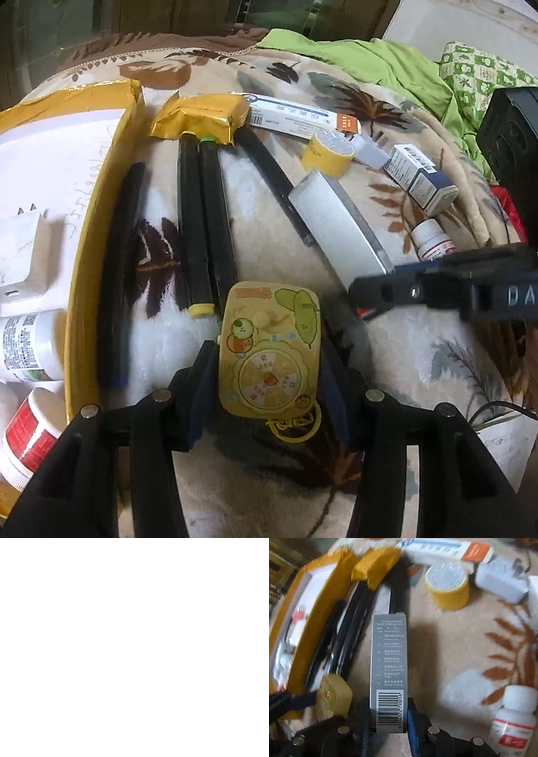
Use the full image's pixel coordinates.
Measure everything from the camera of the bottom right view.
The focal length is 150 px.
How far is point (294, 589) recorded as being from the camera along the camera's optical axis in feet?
0.998

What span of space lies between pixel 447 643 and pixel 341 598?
17.2 centimetres

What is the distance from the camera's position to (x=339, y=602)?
204 millimetres

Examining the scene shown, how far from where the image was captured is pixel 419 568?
17.4 centimetres

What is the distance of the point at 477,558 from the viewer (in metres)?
0.106

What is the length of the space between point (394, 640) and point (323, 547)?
1.920 metres

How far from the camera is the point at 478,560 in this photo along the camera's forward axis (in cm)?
10.5

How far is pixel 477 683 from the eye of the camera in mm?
111

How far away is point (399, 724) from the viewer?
97mm

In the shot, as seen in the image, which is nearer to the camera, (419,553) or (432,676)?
(432,676)

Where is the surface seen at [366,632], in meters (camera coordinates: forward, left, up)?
(0.178, 0.045, 0.019)

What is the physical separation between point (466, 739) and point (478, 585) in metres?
0.134

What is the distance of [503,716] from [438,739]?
58 mm

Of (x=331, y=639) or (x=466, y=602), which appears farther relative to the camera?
(x=331, y=639)

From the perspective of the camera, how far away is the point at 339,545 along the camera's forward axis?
33.7 centimetres

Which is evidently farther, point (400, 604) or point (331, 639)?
point (331, 639)

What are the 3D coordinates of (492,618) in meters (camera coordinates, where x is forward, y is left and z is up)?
(0.120, -0.083, 0.029)

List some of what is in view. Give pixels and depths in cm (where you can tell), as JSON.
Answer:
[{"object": "small white bottle", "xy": [515, 717]}, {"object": "long grey box", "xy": [389, 663], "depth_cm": 10.8}]
